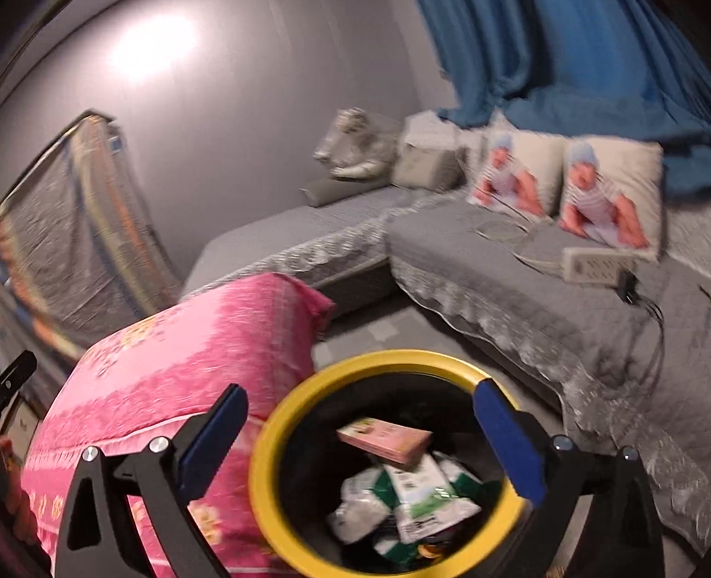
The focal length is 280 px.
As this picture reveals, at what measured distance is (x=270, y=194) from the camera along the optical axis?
187.9cm

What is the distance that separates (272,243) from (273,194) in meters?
0.797

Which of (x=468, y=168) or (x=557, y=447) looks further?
(x=468, y=168)

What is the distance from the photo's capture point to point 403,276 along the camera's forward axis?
1106mm

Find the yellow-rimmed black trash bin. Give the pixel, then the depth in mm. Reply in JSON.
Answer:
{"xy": [268, 489], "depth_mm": 214}

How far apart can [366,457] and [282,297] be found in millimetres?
369

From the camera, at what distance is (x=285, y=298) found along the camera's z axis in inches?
23.36

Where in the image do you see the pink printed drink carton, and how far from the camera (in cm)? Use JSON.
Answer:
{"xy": [383, 441], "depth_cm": 28.4}

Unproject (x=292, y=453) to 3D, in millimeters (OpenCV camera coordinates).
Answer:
(-72, 184, 275)

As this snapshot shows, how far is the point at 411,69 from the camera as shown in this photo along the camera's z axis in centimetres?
182.4

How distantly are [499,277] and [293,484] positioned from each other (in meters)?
0.611

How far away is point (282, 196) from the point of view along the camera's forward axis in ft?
6.272

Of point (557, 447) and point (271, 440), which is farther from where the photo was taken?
point (271, 440)

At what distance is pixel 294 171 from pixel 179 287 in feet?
3.647

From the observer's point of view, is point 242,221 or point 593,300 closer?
point 593,300

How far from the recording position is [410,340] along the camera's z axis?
3.737ft

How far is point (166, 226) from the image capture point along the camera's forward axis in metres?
1.653

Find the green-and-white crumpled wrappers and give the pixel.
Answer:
(406, 499)

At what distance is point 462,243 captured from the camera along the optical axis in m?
0.790

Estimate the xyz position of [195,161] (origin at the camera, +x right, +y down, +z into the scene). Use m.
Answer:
(-1.097, -0.890, 1.573)
